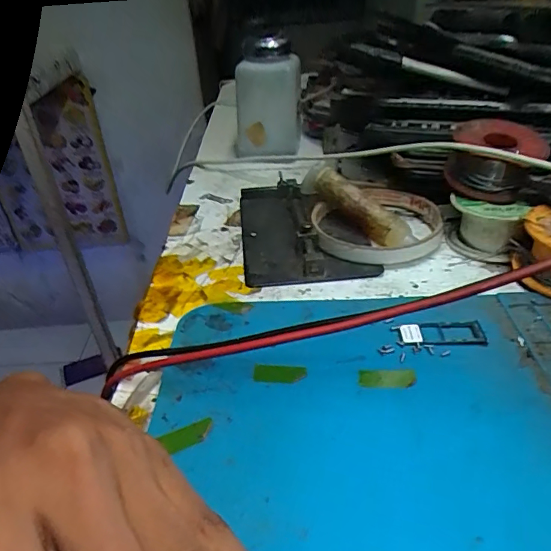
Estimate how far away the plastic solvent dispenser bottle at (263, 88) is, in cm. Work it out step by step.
Edges: (268, 36), (268, 156)
Real size ≈ 10.9 cm
Apparent size = 156 - 36 = 120 px
Focal length ≈ 480 px
Distance = focal length · real size / apparent size = 480 · 10.9 / 120 = 43.6 cm
